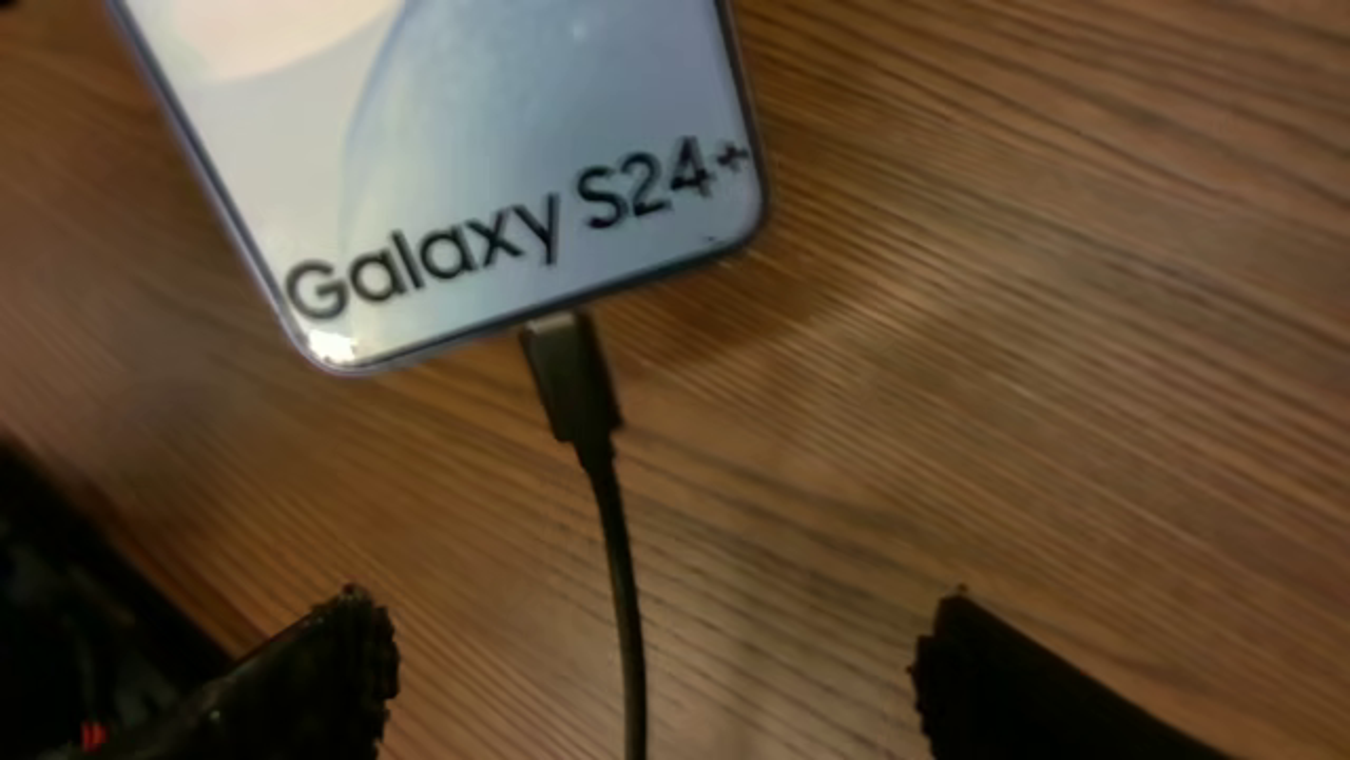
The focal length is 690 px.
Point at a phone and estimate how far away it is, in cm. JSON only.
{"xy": [475, 159], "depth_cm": 9.2}
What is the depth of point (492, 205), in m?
0.10
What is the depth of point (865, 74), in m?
0.20
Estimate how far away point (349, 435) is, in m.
0.27
